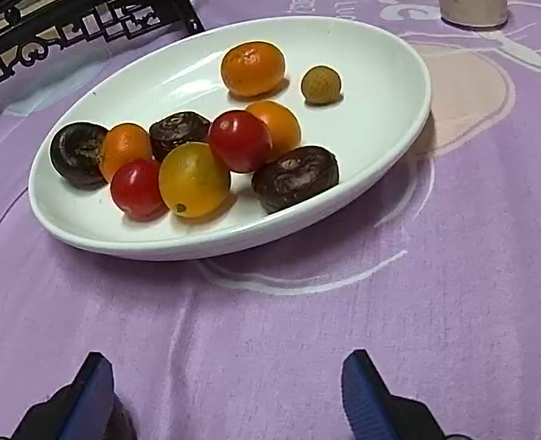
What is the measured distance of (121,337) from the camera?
0.648 feet

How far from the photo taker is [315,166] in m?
0.20

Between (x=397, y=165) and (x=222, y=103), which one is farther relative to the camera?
(x=222, y=103)

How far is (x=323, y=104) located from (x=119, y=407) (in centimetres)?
21.8

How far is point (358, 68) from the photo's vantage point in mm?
300

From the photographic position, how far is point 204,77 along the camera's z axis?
1.156 ft

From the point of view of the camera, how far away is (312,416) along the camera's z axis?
15.2cm

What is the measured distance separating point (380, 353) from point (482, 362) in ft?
0.13

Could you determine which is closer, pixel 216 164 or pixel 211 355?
pixel 211 355

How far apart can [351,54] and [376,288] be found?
0.19 meters

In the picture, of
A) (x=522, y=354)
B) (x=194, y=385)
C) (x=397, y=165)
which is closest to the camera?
(x=522, y=354)

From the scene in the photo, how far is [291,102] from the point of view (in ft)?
0.99

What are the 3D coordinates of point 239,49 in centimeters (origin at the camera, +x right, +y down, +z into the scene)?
(-2.0, -11.9, 30.0)

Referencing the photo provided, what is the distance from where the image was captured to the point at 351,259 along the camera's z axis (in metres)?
0.20

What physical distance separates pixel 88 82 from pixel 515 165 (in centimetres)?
42.9

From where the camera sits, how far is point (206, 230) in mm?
226

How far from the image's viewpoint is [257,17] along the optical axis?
46.6cm

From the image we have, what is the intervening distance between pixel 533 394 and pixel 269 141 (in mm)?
156

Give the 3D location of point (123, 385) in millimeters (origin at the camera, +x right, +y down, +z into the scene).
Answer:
(-62, 71, 178)

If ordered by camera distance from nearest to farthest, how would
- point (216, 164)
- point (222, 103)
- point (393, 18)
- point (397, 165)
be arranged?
point (216, 164) < point (397, 165) < point (222, 103) < point (393, 18)

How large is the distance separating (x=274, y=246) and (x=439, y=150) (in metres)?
0.11

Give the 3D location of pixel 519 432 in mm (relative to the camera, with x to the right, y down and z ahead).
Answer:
(86, 69, 123)

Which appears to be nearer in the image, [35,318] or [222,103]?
[35,318]
